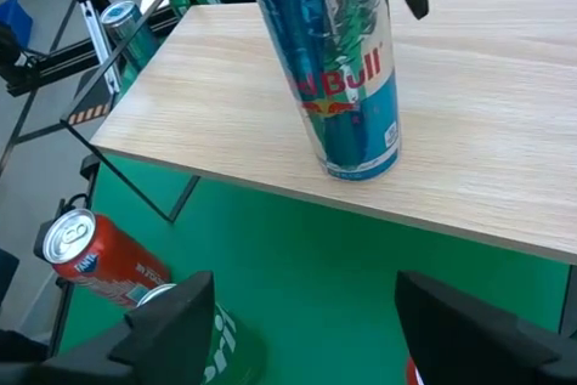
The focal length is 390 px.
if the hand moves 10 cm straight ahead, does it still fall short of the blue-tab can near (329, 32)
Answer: No.
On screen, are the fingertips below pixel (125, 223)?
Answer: Yes.
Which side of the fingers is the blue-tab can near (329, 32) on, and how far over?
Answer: 1.5 cm right.
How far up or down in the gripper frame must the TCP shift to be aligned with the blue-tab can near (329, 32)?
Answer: 7.0 cm up.
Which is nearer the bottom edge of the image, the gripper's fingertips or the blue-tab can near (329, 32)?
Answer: The gripper's fingertips.
